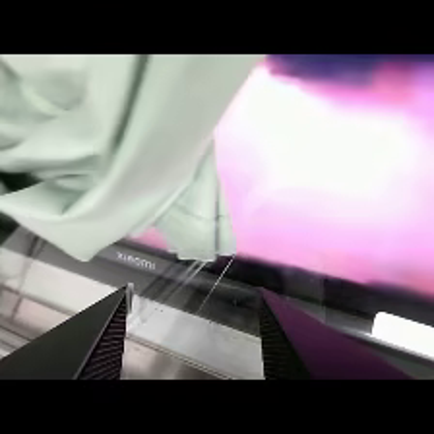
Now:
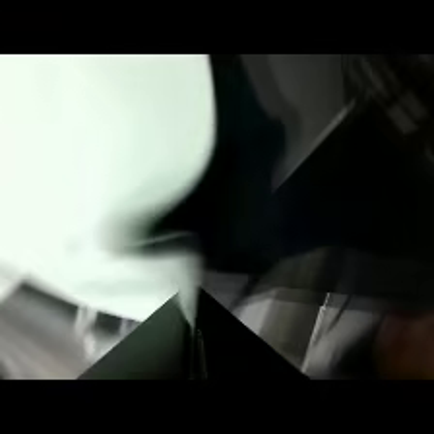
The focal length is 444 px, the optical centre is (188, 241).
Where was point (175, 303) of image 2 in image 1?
on the gripper
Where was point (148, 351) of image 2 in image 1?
on the gripper
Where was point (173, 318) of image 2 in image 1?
on the gripper
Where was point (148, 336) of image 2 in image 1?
on the gripper
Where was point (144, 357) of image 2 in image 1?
on the gripper
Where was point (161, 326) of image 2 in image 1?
on the gripper
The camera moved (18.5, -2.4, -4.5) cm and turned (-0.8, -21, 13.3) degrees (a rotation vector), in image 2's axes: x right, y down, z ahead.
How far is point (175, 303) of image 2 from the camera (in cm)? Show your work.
Match in image 1: it moves with the camera, so can't triangulate
Depth ≈ 17.4 cm
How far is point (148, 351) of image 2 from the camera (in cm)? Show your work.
Match in image 1: it moves with the camera, so can't triangulate
Depth ≈ 13.2 cm
